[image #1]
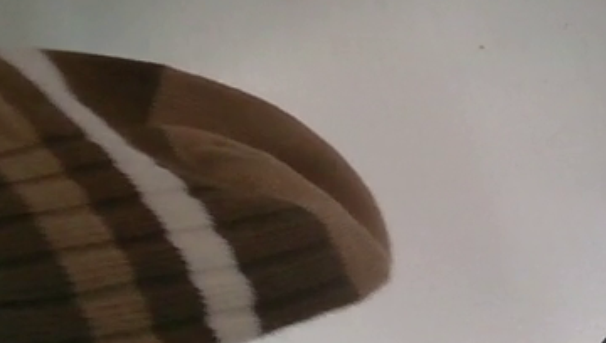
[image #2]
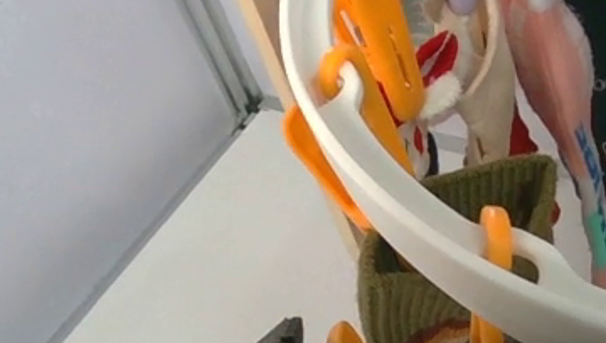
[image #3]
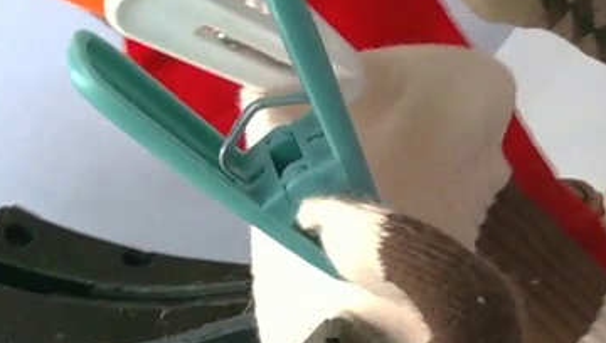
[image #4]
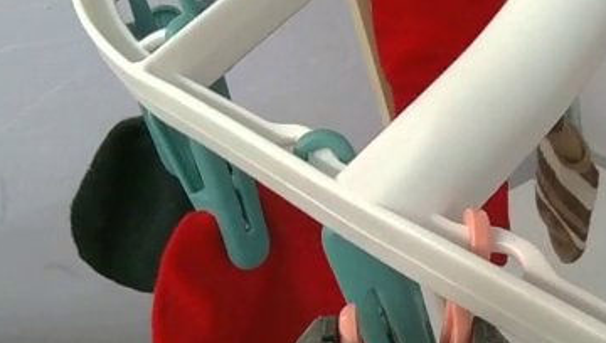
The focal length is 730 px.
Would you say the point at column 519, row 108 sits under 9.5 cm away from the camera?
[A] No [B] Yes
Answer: [A]
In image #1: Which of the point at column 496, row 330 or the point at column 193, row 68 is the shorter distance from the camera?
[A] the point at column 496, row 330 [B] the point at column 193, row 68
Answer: [A]
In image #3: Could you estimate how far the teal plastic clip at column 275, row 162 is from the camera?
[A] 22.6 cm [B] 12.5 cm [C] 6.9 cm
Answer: [B]
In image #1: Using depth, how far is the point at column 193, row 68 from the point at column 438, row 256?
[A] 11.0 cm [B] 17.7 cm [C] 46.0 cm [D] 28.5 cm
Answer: [A]
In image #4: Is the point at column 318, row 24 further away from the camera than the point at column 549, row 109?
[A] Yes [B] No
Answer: [A]
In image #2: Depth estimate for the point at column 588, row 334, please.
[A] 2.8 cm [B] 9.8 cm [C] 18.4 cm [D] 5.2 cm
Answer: [B]
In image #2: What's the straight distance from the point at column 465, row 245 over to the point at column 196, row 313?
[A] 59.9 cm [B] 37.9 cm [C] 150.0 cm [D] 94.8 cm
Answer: [A]
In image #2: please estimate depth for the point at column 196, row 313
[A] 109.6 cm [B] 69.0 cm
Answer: [B]
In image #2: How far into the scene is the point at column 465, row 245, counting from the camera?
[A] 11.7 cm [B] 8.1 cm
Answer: [A]
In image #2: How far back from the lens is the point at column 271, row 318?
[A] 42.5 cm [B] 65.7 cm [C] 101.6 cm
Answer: [B]
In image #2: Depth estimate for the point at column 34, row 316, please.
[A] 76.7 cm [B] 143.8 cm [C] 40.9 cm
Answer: [A]
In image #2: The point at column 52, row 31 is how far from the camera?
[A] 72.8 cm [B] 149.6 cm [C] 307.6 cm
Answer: [A]
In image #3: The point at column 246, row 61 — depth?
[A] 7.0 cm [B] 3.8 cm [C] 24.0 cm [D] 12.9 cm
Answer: [D]
